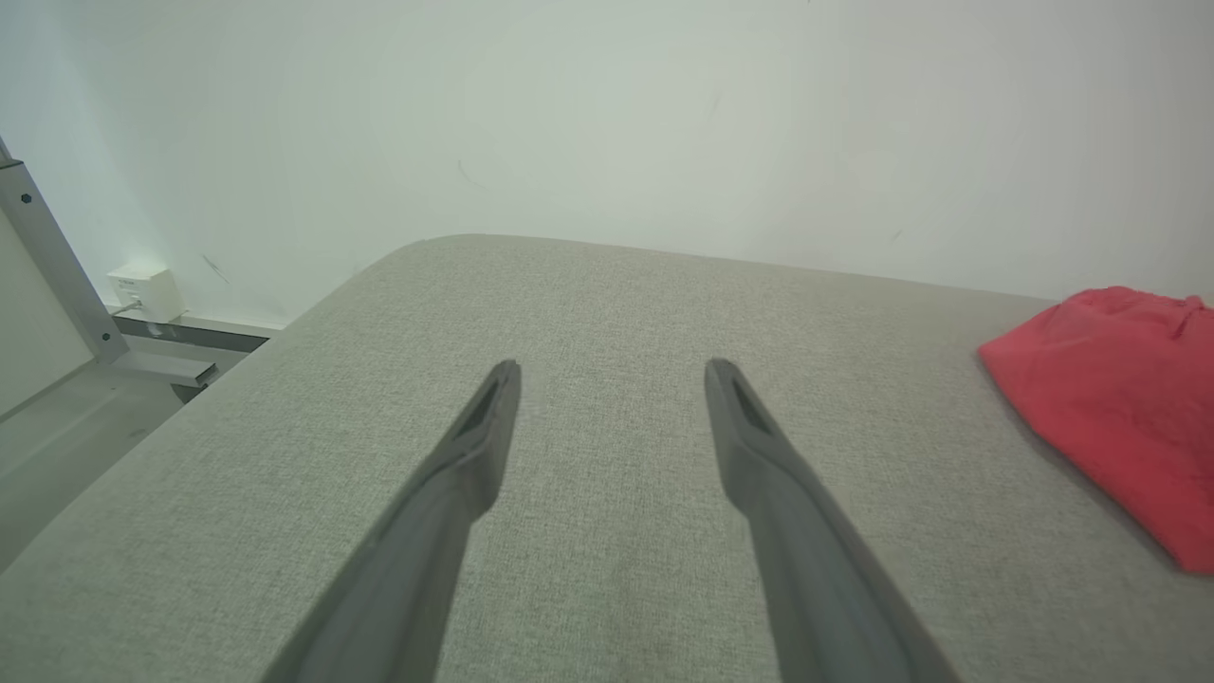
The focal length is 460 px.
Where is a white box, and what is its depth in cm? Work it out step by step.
Location: (144, 288)
Edge pixels: (132, 262), (163, 323)
Size in the image = √((163 − 132)² + (323 − 262)²) = 68 px
Physical size ≈ 11.3 cm
Distance = focal length × physical size / size in the image = 460 × 11.3 / 68 = 76.4 cm
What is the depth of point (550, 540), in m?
0.200
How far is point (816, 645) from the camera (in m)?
0.058
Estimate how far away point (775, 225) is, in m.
0.596
